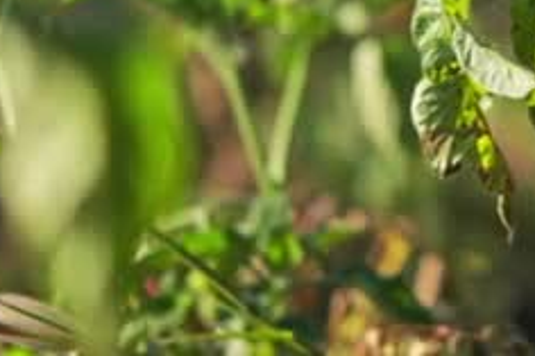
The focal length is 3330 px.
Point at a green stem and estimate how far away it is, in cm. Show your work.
Pixel: (236, 107)
Edge pixels: (205, 35), (270, 191)
Apparent size = √((270 − 205)² + (191 − 35)²) = 169 px
Physical size ≈ 7.4 cm
Distance from the camera = focal length × physical size / apparent size = 3330 × 7.4 / 169 = 145.8 cm
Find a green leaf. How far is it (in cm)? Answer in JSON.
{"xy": [533, 37], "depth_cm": 107.0}
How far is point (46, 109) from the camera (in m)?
0.796
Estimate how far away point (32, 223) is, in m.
0.782
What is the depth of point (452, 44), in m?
1.062
